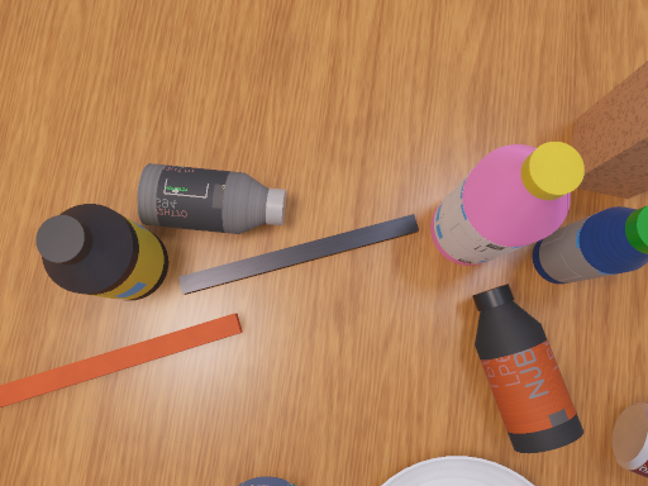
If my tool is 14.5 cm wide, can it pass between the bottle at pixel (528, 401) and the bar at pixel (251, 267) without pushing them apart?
no
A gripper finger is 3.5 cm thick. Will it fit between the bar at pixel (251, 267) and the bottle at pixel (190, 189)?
no
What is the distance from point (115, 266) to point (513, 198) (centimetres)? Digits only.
26.0
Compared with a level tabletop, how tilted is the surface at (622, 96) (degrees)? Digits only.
90
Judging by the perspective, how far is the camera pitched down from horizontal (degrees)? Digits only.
81
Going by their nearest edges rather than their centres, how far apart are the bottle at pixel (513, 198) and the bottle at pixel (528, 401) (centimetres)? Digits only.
2.2
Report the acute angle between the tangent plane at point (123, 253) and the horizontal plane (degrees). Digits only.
55
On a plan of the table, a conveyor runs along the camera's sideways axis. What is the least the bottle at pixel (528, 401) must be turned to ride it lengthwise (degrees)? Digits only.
71
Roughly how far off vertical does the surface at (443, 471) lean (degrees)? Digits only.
63
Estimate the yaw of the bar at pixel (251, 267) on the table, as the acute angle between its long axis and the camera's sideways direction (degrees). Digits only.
15
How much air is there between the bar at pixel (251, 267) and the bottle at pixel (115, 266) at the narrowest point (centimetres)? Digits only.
1.3
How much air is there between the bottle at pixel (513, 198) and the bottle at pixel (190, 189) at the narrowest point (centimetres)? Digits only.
12.6
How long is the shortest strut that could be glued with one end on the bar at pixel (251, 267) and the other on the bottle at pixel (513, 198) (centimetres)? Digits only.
1.2
